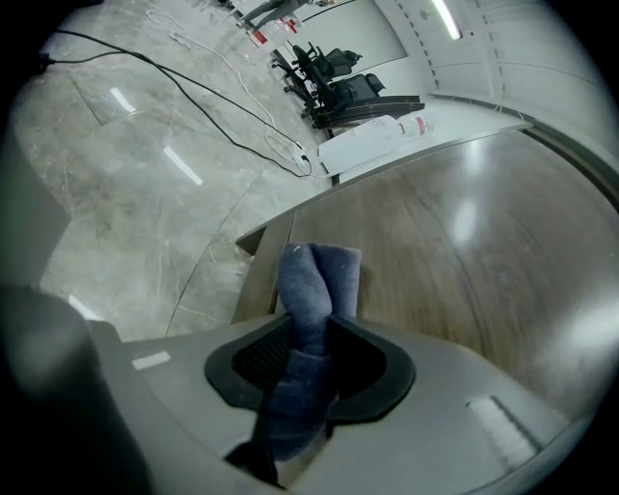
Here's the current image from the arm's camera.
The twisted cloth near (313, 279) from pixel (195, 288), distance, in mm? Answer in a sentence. In the real scene, the twisted cloth near (313, 279) and pixel (195, 288) are separated by 287 mm, point to point.
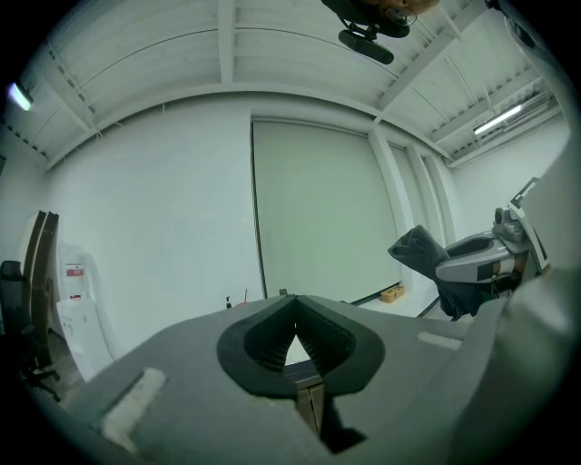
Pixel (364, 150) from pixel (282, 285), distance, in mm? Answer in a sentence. In the real scene, pixel (364, 150) and pixel (282, 285) are separated by 1778 mm, point to point.
